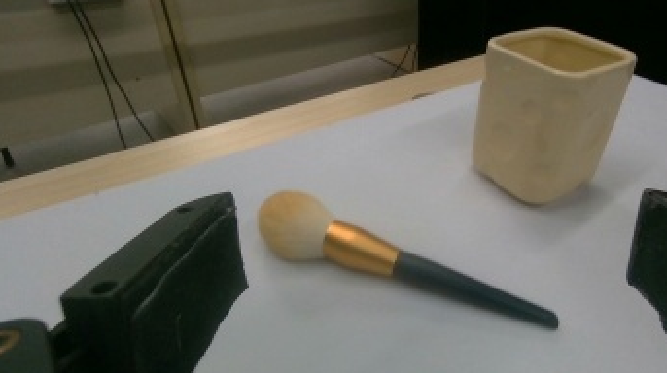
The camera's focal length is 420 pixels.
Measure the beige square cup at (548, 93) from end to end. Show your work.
Physical span ≈ 13.4 cm
Endpoints: (514, 195), (569, 31)
Apparent span = sqrt((569 - 514)^2 + (195 - 31)^2) = 173 px
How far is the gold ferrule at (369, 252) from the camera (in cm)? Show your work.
Physical span ≈ 4.5 cm
Endpoints: (326, 238), (396, 261)
Apparent span = sqrt((396 - 326)^2 + (261 - 238)^2) = 74 px
Depth = focal length * physical span / apparent span = 420 * 4.5 / 74 = 25.5 cm
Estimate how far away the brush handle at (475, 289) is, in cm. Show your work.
Physical span ≈ 9.6 cm
Endpoints: (395, 263), (557, 317)
Apparent span = sqrt((557 - 395)^2 + (317 - 263)^2) = 171 px
Depth = focal length * physical span / apparent span = 420 * 9.6 / 171 = 23.6 cm
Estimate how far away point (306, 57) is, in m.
1.590
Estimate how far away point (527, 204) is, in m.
0.326
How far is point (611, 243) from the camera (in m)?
0.293
